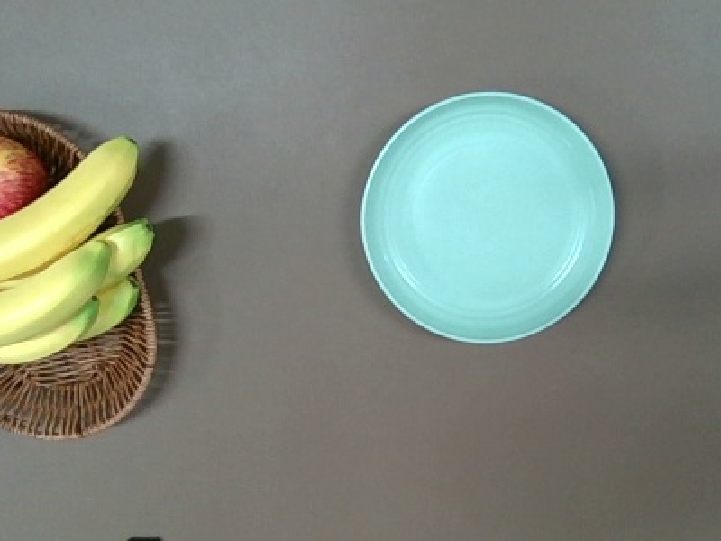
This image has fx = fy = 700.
the brown wicker basket located at (33, 403) camera distance:
63.7 cm
the pale mint-green plate located at (489, 217) distance from lens:
57.1 cm
sensor-to-pixel (58, 276) distance:
51.8 cm
real distance the brown wicker basket located at (33, 403) to the pale mint-green plate located at (489, 217):
43.4 cm
depth of pixel (54, 101):
59.1 cm
depth reading for pixel (179, 78):
57.7 cm
line length pixel (145, 444) to pixel (58, 276):
20.8 cm
